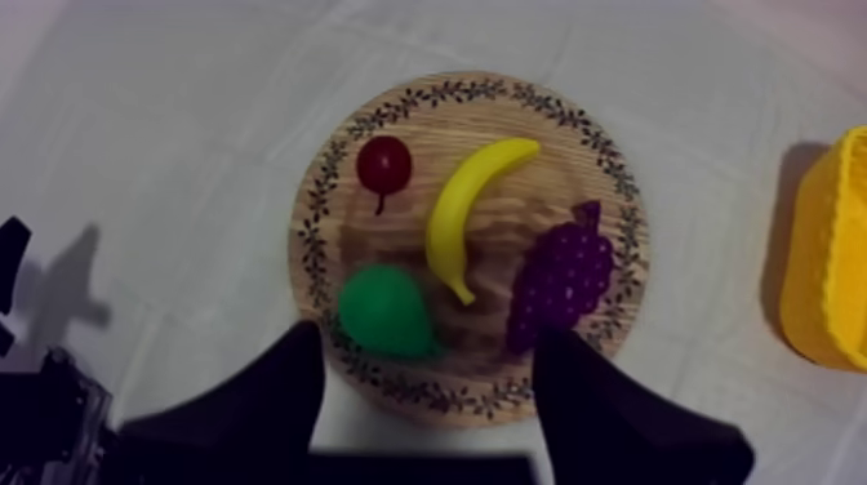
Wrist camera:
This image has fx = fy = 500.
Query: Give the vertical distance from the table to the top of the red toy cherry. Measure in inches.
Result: 1.7 inches
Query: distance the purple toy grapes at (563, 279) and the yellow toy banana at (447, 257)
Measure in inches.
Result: 3.6 inches
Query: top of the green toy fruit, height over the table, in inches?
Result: 2.2 inches
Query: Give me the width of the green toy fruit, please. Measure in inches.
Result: 2.5 inches
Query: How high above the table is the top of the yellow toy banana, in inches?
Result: 1.5 inches
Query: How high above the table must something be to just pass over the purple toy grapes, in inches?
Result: 2.0 inches
